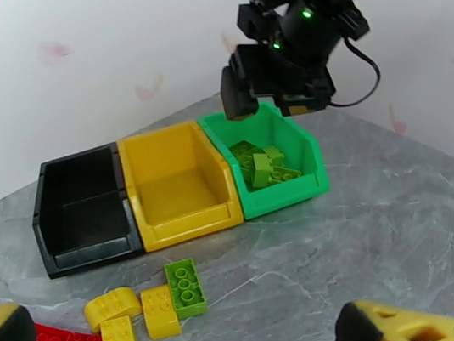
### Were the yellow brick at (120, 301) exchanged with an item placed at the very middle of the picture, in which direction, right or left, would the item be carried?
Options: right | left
left

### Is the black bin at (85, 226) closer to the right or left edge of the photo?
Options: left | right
left

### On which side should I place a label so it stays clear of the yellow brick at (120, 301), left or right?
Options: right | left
right

